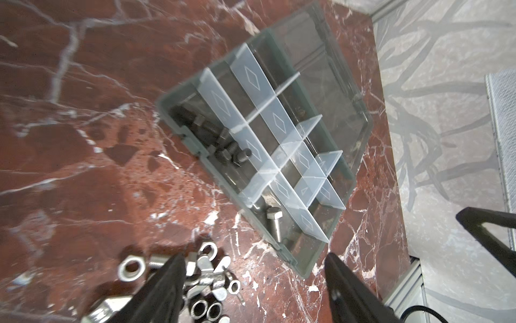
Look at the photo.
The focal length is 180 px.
Comparing the hex nut located at (126, 276) with the translucent divider located at (328, 199), the fingertips are nearer to the hex nut.
Relative to my fingers, the silver screw located at (275, 213) is on my right.
Ignoring sideways offset, the silver screw located at (275, 213) is ahead of the fingertips along the approach axis by 0.15 m.
